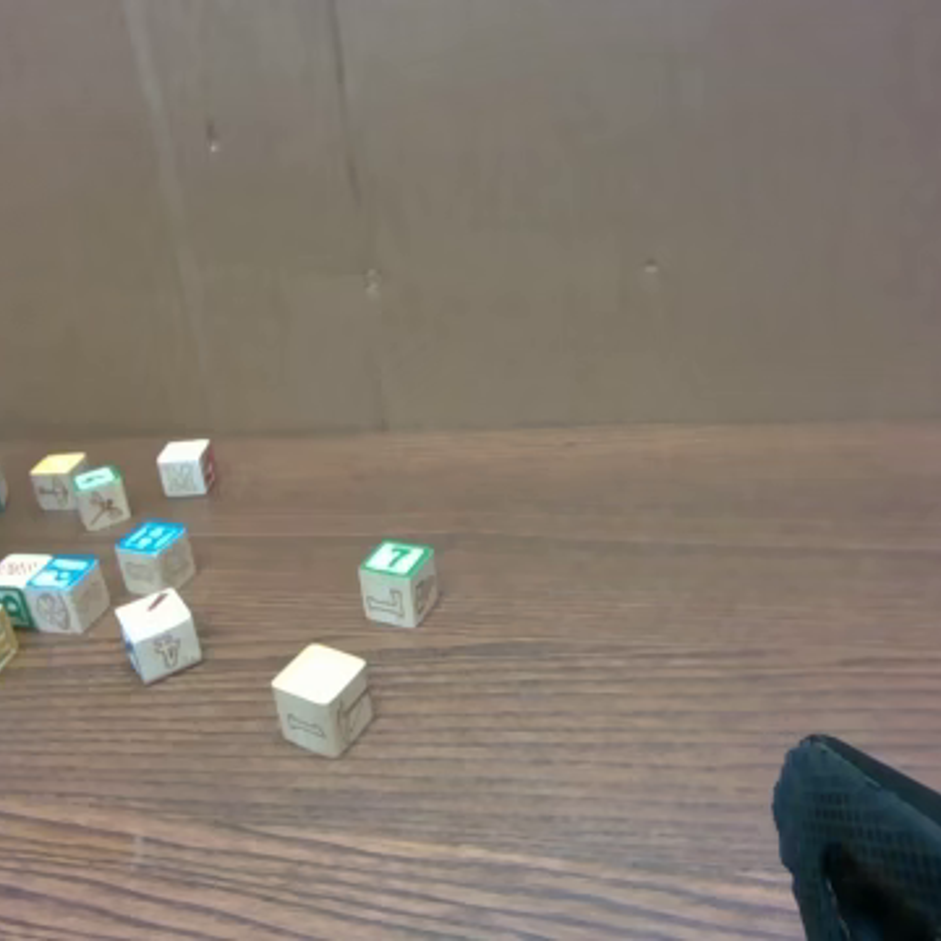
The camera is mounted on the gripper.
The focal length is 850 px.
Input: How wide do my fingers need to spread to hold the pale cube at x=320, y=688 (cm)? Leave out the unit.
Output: 4.6
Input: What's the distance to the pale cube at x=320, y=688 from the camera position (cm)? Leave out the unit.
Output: 34.5
